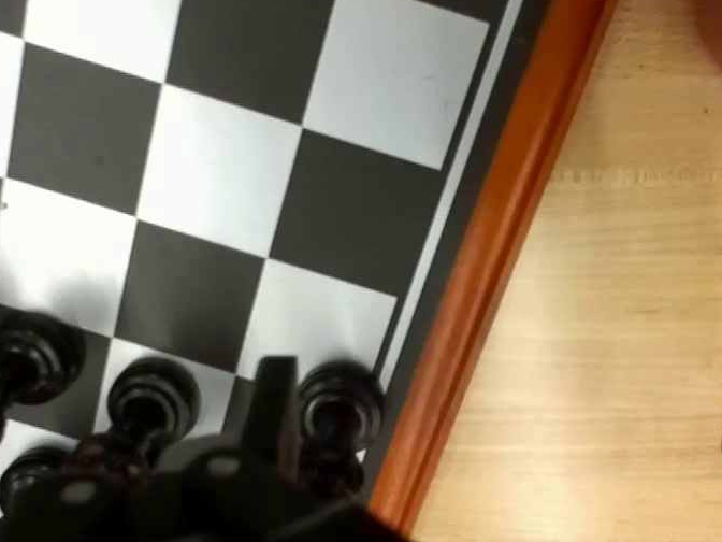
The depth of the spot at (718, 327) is 24.4 cm.
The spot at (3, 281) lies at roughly 24.1 cm from the camera.
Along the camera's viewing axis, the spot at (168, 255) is 23.3 cm out.
